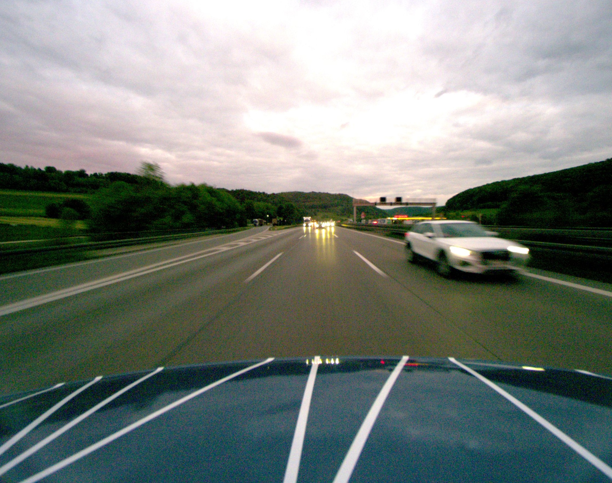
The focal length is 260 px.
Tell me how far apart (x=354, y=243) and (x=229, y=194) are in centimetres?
5714

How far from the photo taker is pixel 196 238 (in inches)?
1210

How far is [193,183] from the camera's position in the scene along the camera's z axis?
51225 mm

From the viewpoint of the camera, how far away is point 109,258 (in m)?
14.9

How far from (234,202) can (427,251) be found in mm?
63529

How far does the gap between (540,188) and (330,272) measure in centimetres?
5830

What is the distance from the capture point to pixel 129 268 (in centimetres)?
1091

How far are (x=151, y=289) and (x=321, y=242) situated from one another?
14397 mm

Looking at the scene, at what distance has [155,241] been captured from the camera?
67.3 feet

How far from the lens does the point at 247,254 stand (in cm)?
1454

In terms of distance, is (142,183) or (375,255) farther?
(142,183)

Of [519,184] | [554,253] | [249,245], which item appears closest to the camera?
[554,253]

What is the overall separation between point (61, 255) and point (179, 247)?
7233 millimetres

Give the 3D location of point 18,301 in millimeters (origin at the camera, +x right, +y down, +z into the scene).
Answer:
(-6755, 1395, 6598)

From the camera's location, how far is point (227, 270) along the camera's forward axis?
9.82 meters

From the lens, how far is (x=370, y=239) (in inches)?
873

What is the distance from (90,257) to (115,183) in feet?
157

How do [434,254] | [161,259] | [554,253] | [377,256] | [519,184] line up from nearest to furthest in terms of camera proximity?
[554,253]
[434,254]
[377,256]
[161,259]
[519,184]

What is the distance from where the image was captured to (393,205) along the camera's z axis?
60.6 meters

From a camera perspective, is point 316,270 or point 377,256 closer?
point 316,270

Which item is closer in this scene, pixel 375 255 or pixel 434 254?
pixel 434 254

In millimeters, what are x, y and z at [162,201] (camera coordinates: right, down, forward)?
(-23889, -6792, 44571)

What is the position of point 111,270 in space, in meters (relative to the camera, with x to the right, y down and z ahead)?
(-7.53, 1.10, 10.65)
